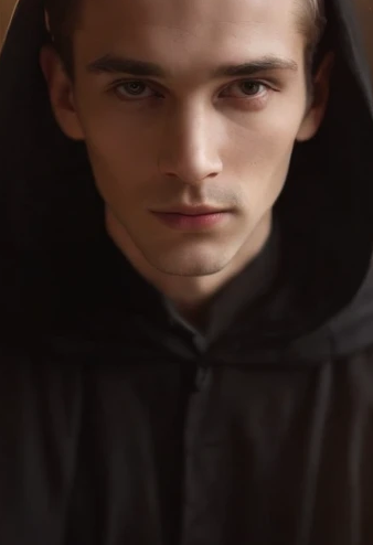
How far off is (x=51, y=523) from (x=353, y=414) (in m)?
0.44

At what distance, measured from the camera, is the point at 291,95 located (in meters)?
2.07

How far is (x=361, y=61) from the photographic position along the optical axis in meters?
2.12

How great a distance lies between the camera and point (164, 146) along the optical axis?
200 centimetres

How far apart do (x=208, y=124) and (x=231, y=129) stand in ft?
0.16

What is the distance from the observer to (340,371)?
7.48 feet

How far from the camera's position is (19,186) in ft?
7.26

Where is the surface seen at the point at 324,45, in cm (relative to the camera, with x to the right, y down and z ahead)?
(18, -30, 219)

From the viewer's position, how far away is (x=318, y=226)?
2.27 metres

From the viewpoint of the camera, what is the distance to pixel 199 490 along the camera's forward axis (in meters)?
2.22

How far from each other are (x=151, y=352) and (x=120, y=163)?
1.00 feet

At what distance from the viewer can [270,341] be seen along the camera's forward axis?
7.33ft

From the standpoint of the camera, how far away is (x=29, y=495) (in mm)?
2189

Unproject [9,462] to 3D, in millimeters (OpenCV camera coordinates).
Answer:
(-239, 256, 2191)

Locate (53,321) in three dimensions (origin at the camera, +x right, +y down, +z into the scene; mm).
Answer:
(-181, 67, 2221)

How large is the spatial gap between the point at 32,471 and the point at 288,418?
1.19 ft

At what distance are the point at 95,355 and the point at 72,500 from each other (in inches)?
8.0

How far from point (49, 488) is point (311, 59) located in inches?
26.4
